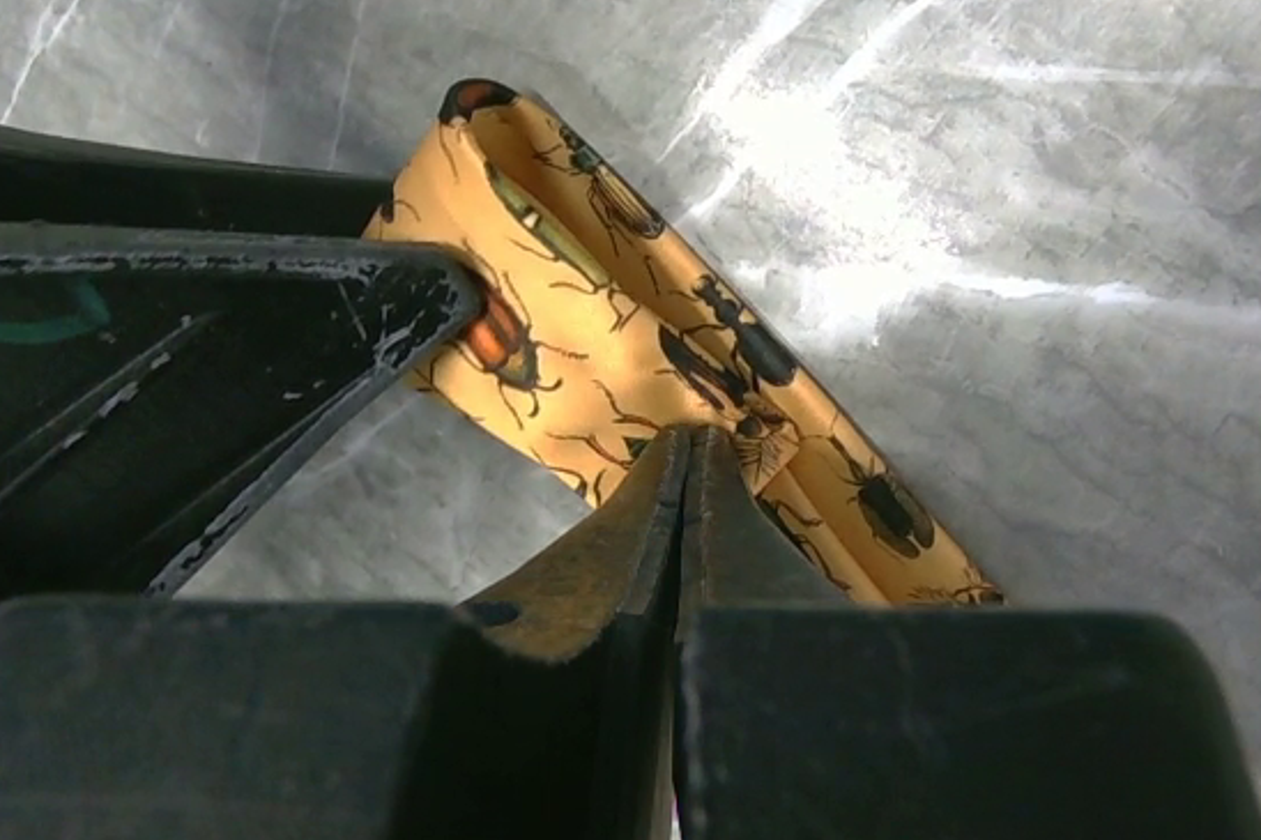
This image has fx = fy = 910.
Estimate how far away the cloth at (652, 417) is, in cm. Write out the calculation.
True size ≈ 4.1 cm
Endpoints: (578, 491), (754, 316)
Size in pixels = √((754 - 578)² + (491 - 316)²) = 248 px
Depth = focal length × true size / size in pixels = 910 × 4.1 / 248 = 15.0 cm
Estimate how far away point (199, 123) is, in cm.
20.8
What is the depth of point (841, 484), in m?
0.145
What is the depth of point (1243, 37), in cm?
10.7
